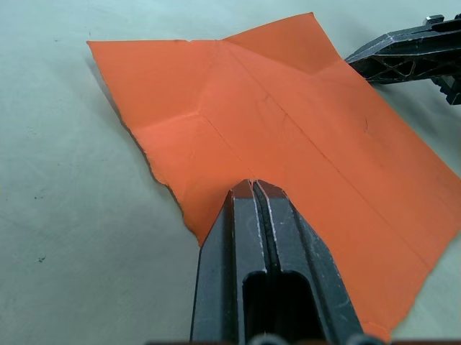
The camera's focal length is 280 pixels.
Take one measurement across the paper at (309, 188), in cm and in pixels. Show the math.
Physical size ≈ 14.4 cm
Opposite edges: (177, 40), (412, 303)
Apparent size = sqrt((412 - 177)^2 + (303 - 40)^2) = 353 px
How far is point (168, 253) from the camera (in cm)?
8.8
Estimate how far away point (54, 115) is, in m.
0.102
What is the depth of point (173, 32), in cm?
15.1
